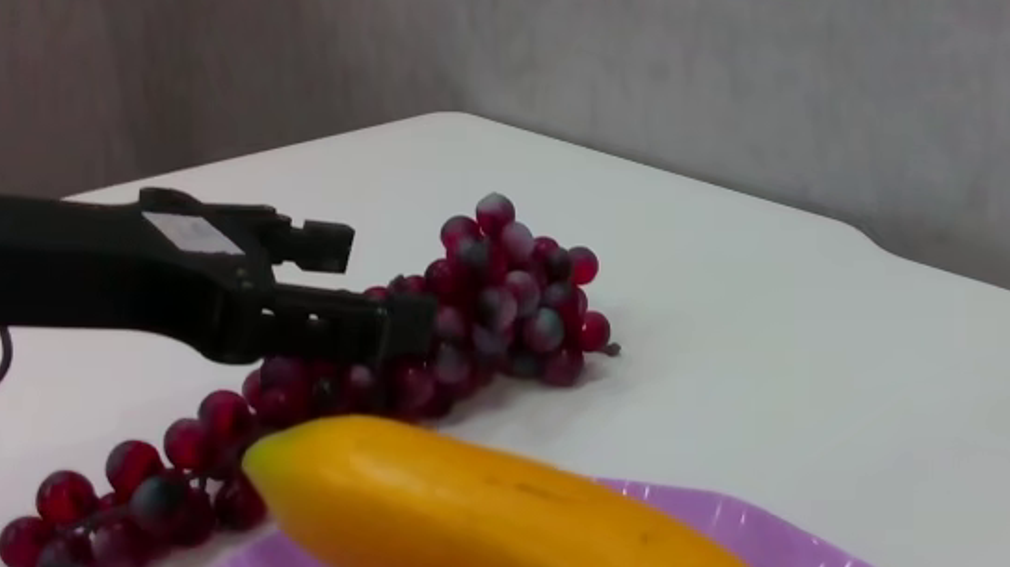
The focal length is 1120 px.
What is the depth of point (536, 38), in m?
0.849
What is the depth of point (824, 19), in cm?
65.3
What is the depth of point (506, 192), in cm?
77.2
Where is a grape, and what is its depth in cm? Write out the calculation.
Position in the image: (66, 499)
Edge pixels: (52, 473), (75, 519)
Size in pixels = √((75 - 52)² + (519 - 473)²) = 51 px
Physical size ≈ 1.9 cm
Depth = focal length × physical size / size in pixels = 1120 × 1.9 / 51 = 41.7 cm
